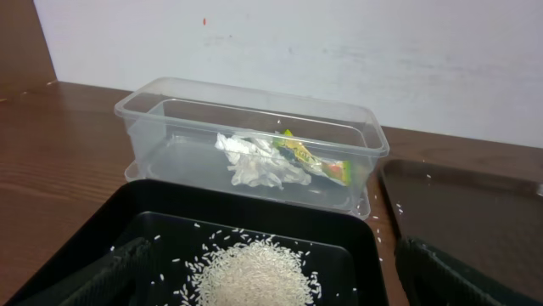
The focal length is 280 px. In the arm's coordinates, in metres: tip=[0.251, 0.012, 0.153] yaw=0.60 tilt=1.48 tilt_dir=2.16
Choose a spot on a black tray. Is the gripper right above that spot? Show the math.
Black tray: at (153, 208)
Going straight down, the gripper lands: below the image
Error right in the image ≈ -0.120 m
Error up in the image ≈ 0.175 m
Image right, in the arm's axes = (cos(yaw), sin(yaw)) = (cos(0.60), sin(0.60)) = (0.825, 0.565)
Image up, in the arm's axes = (-sin(yaw), cos(yaw)) = (-0.565, 0.825)
Move = error right · image right + error up · image up = -0.120 · (0.825, 0.565) + 0.175 · (-0.565, 0.825) = (-0.198, 0.077) m
Goal = tip + move = (0.251, 0.012) + (-0.198, 0.077) = (0.053, 0.089) m
Distance to move = √((-0.198)² + 0.077²) = 0.212 m
Lined up (within 0.02 m)? 0.212 ≥ 0.02, so no
